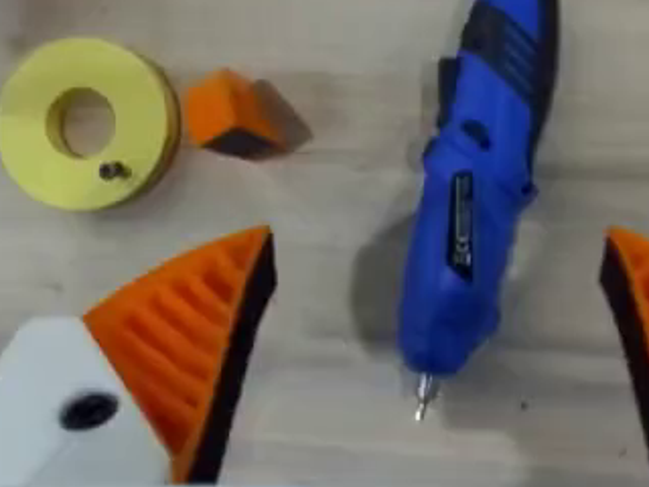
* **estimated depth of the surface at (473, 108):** 0.34 meters
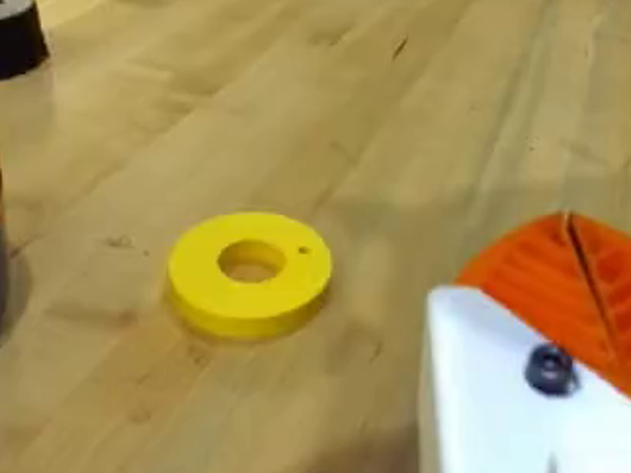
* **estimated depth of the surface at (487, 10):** 0.77 meters
